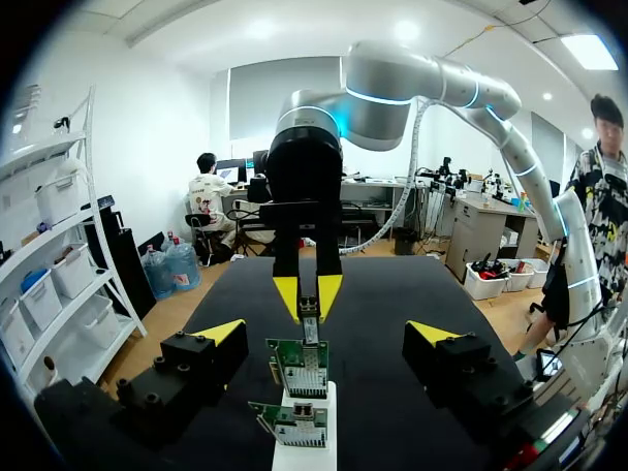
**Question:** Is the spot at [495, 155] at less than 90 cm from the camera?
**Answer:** No.

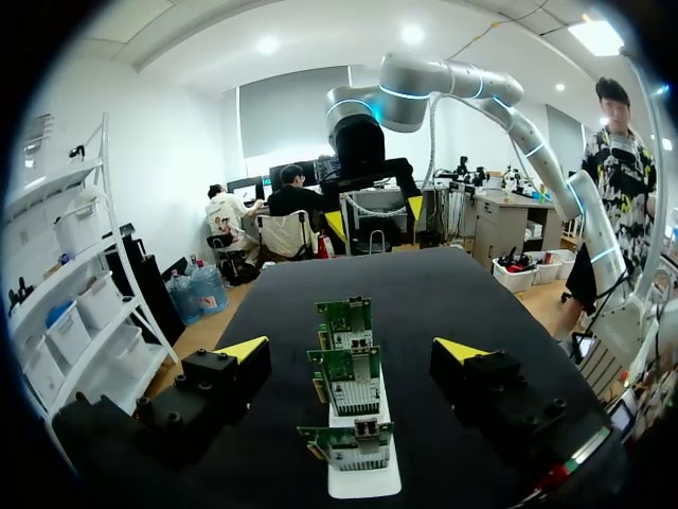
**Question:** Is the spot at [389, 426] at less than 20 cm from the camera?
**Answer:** Yes.

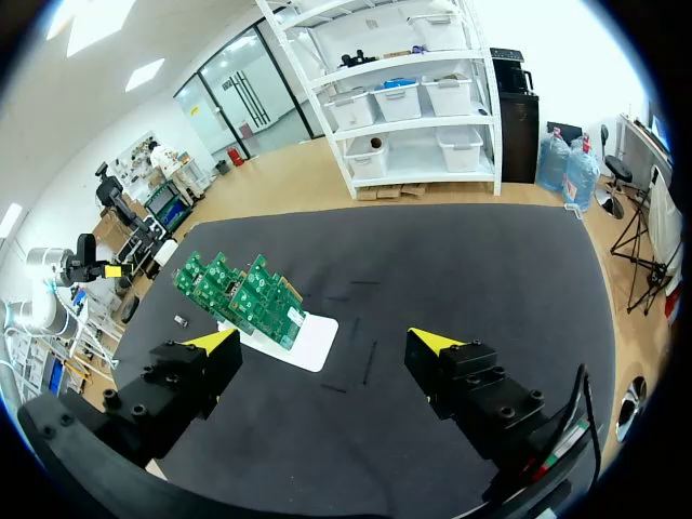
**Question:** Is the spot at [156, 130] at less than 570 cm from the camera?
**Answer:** Yes.

